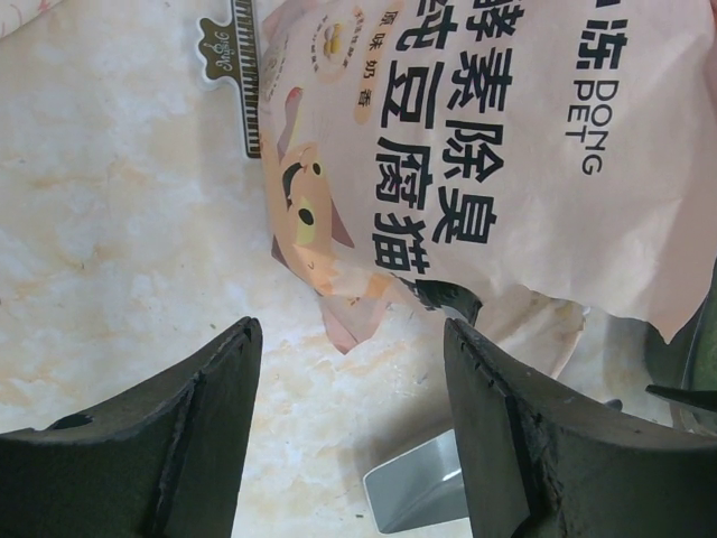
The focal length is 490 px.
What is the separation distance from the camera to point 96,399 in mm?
339

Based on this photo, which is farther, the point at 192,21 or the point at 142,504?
the point at 192,21

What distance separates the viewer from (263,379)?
1.212 feet

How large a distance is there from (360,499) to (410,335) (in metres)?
0.14

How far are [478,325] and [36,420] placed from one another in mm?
306

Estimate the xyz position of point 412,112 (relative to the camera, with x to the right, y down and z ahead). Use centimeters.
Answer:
(2.1, -6.1, 18.9)

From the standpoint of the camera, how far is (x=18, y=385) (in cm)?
32.4

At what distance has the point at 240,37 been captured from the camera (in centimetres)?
33.6

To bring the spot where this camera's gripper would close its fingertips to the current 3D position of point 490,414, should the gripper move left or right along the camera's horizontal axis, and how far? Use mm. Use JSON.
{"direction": "right", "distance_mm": 29}

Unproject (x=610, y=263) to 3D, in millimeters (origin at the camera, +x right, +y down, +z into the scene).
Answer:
(89, -2, 173)

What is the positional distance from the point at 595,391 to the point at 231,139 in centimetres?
39.0

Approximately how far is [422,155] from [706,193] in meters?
0.09

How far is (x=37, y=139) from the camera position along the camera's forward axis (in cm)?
31.6

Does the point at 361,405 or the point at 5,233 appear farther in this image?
the point at 361,405

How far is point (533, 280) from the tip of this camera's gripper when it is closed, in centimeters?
7.8

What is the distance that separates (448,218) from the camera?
0.19 metres

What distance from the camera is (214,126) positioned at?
34.5 centimetres

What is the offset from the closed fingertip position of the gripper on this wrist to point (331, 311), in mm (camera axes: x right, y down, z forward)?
(-19, 13, 220)

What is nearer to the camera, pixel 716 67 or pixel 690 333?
pixel 716 67

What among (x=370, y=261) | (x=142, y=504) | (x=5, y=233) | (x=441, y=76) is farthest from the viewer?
(x=5, y=233)

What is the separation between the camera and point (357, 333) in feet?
1.23

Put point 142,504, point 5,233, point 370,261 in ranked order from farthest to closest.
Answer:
point 5,233
point 370,261
point 142,504

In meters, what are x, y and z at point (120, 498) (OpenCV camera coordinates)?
(-0.030, 0.029, 0.060)

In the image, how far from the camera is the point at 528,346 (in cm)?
27.8

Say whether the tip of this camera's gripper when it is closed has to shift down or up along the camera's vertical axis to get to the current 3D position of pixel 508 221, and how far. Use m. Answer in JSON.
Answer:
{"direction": "up", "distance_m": 0.037}

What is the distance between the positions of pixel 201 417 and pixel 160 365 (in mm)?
284

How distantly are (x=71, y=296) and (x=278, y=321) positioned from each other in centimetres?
14.4
